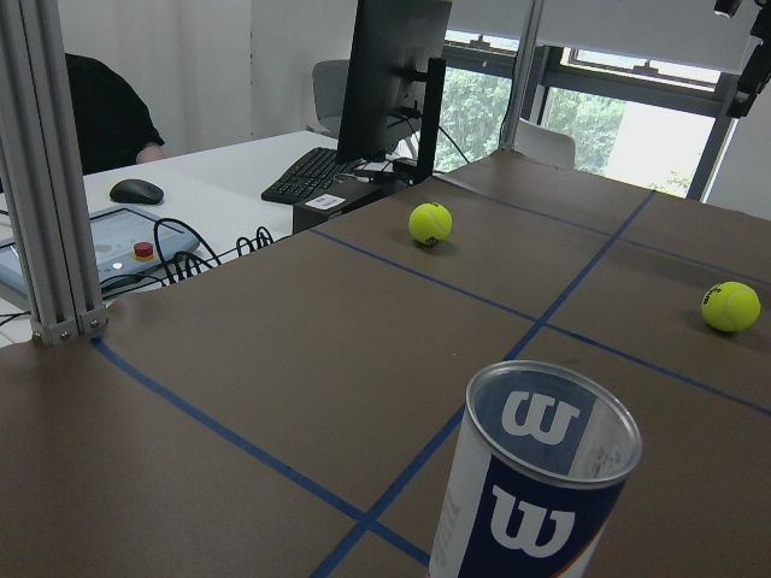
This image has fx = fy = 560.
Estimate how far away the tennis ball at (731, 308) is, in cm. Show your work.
Physical size ≈ 6.8 cm
Edges: (731, 282), (731, 331)
Size in the image = 331 − 282 = 49 px
Depth = focal length × physical size / size in the image = 560 × 6.8 / 49 = 77.7 cm
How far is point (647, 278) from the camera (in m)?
0.891
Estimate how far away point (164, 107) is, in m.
2.533
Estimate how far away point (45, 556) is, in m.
0.380
